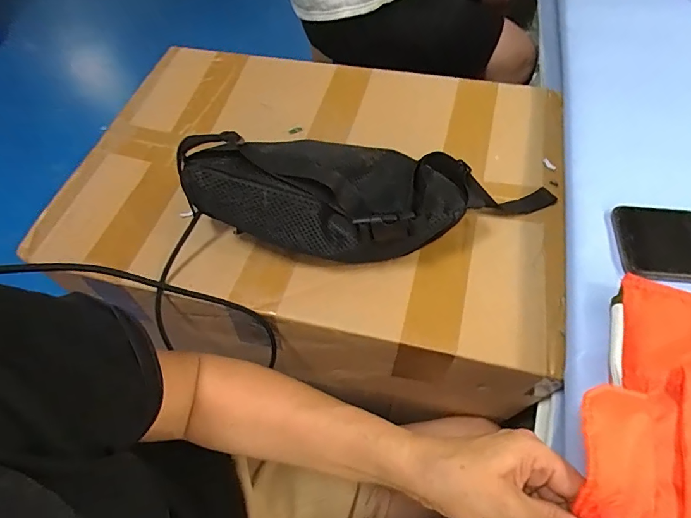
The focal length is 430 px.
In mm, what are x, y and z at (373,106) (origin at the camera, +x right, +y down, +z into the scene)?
(39, -209, 590)

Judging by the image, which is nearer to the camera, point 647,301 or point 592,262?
point 647,301

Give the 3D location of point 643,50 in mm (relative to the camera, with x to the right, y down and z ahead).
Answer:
(386, -270, 557)

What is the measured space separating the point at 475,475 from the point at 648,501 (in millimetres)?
108

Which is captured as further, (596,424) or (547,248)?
(547,248)

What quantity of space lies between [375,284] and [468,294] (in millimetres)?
95

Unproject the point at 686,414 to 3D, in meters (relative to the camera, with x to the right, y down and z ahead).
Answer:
(0.233, 0.106, 0.294)

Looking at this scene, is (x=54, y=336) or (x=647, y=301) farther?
(x=647, y=301)

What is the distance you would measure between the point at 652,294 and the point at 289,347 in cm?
35.0

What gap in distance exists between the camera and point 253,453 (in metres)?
0.336

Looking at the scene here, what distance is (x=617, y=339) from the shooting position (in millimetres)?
339

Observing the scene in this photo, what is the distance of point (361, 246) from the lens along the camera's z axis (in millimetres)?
429

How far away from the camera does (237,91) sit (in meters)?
0.621

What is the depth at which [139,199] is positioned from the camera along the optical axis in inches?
21.27

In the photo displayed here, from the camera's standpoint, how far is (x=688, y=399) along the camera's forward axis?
0.299m

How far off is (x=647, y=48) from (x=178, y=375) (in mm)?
676

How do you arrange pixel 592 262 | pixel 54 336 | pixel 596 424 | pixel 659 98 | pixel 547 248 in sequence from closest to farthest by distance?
1. pixel 54 336
2. pixel 596 424
3. pixel 592 262
4. pixel 547 248
5. pixel 659 98

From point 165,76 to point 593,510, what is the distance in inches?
28.30

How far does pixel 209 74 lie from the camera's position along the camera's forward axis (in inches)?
25.38

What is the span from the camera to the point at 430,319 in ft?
1.421

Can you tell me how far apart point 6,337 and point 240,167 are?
24.0 cm

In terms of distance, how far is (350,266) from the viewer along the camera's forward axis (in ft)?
1.532

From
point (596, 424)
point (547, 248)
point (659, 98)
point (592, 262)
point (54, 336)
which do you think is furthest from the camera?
point (659, 98)
